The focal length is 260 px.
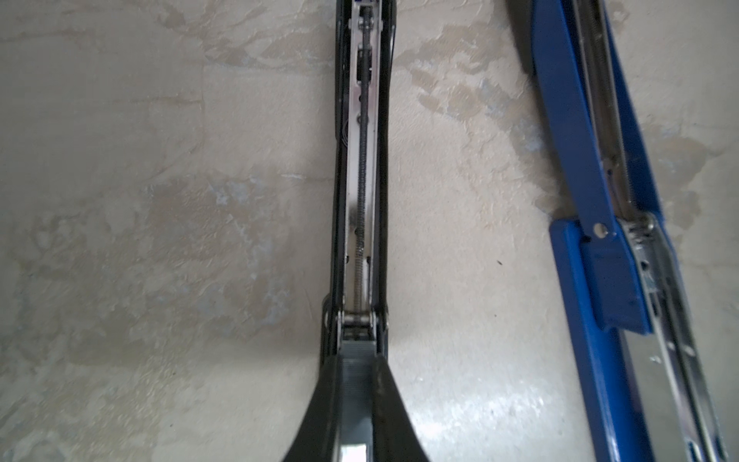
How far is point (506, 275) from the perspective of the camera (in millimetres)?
133

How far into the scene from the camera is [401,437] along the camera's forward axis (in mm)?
60

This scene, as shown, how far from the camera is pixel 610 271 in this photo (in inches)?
4.44

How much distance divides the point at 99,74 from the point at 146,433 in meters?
0.176

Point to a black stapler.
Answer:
(362, 160)

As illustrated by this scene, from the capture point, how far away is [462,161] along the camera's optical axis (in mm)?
137

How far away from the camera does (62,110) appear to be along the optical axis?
0.139 metres

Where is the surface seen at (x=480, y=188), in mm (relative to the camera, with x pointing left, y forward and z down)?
(-67, 136, -17)

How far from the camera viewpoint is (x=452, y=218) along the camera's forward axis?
0.443 feet

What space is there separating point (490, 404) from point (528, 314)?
0.150ft

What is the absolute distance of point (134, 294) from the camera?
0.131 metres

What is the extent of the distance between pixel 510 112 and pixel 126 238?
0.212m

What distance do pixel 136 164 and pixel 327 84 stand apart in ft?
0.356

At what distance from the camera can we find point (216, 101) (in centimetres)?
13.9

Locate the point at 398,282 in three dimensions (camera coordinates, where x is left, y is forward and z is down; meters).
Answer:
(-0.022, 0.132, 0.028)
